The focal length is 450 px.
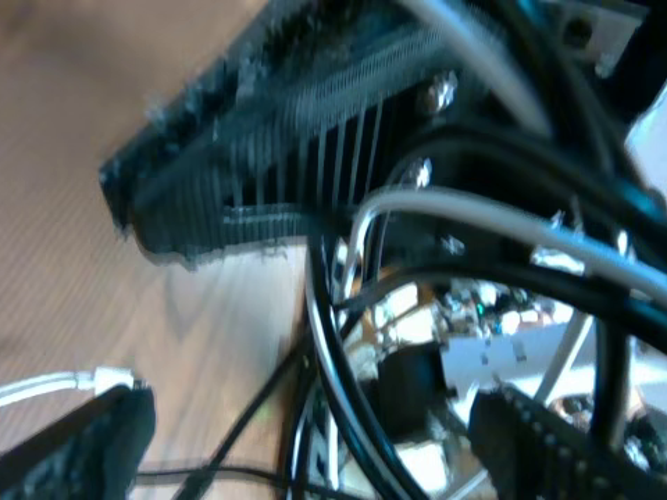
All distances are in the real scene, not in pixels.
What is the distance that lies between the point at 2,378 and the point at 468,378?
0.34m

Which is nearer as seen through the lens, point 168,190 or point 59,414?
point 168,190

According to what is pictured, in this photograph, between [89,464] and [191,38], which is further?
[191,38]

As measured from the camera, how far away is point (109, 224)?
0.33m

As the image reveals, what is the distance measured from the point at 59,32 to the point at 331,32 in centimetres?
35.9

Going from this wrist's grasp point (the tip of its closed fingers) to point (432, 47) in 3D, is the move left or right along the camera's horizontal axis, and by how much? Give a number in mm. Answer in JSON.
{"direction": "right", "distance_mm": 23}

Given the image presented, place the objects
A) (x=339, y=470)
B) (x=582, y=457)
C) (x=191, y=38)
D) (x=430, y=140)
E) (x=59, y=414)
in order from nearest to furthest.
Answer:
1. (x=582, y=457)
2. (x=430, y=140)
3. (x=59, y=414)
4. (x=339, y=470)
5. (x=191, y=38)

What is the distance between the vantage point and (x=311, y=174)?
94 millimetres

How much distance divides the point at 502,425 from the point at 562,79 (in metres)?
0.07

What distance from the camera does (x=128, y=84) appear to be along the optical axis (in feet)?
1.31

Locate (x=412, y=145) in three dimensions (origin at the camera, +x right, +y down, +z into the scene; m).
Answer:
(0.017, -0.023, 0.100)

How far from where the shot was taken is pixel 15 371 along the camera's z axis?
23.8 centimetres

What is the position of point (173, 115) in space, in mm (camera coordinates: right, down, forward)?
(-28, -23, 78)

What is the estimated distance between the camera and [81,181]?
31.8 cm

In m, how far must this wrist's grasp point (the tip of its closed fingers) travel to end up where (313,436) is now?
0.39

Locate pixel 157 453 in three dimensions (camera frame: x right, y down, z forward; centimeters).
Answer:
(-12.2, 14.1, 30.6)

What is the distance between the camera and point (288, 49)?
0.08m

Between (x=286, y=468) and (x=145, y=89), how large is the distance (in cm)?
38.4

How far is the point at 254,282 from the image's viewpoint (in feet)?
1.61

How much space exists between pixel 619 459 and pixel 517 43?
7.2 centimetres

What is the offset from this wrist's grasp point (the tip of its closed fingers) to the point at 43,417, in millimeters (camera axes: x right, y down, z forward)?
(-157, 60, 149)

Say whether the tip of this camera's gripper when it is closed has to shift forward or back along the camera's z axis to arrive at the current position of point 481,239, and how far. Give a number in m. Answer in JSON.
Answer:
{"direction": "forward", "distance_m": 0.019}

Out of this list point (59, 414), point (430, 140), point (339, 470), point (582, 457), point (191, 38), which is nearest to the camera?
point (582, 457)

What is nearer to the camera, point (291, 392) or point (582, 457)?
point (582, 457)

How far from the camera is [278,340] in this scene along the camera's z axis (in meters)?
0.49

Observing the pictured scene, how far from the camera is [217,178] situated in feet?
0.26

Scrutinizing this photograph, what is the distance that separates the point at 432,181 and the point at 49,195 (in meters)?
0.28
